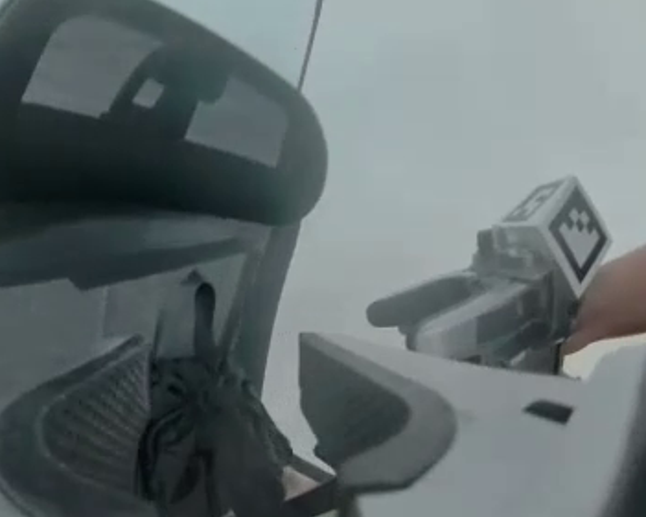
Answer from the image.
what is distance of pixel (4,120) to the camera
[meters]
Somewhere near 0.07 meters.
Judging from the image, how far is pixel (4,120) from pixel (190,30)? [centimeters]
Approximately 17 centimeters.
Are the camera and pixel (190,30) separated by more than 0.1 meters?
yep
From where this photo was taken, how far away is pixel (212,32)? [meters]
Around 0.18 meters.
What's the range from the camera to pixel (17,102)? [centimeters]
Close to 7 centimeters.
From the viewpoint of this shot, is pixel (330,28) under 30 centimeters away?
nope
